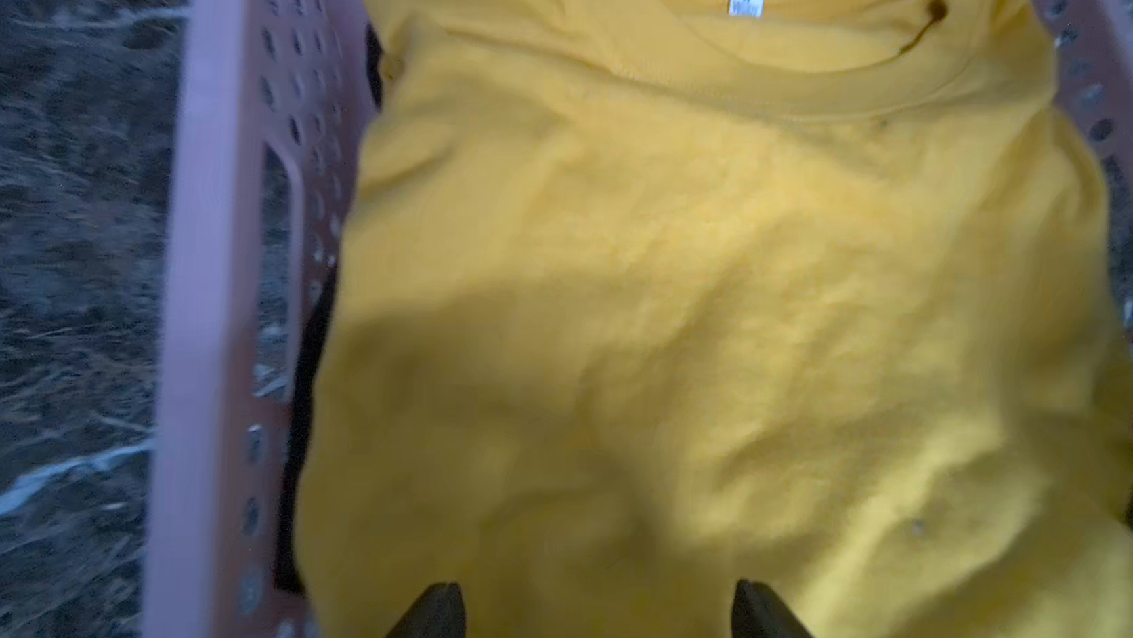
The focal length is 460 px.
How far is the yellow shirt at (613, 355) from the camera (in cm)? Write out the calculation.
Actual size ≈ 23.3 cm
Edge pixels: (324, 355), (1126, 355)
Size in the image = 1126 − 324 = 802 px
Depth = focal length × actual size ÷ size in the image = 460 × 23.3 ÷ 802 = 13.4 cm
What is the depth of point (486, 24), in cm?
13.5
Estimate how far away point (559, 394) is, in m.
0.117
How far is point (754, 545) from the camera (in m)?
0.109
